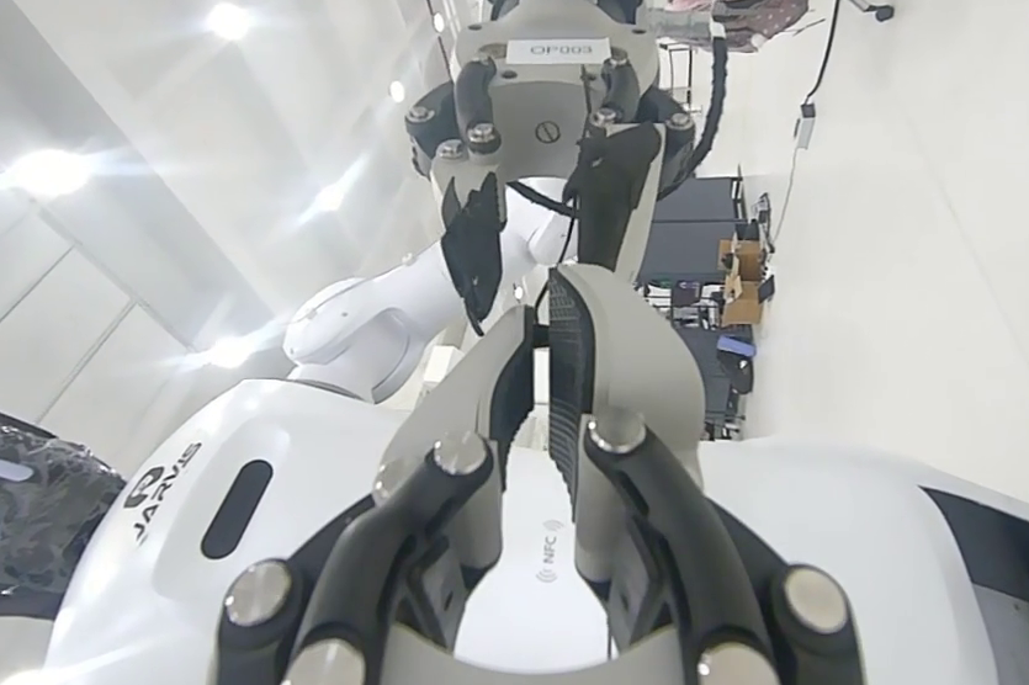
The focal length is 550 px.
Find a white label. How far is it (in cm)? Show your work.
Pixel: (528, 48)
Opposite edges: (508, 52), (609, 50)
Size in the image = sqrt((609 - 508)^2 + (52 - 50)^2) = 101 px
Real size: about 3.7 cm
Distance from the camera = focal length * real size / size in the image = 550 * 3.7 / 101 = 20.1 cm
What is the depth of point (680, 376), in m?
0.096
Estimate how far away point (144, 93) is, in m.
3.900
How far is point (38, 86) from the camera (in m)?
3.468
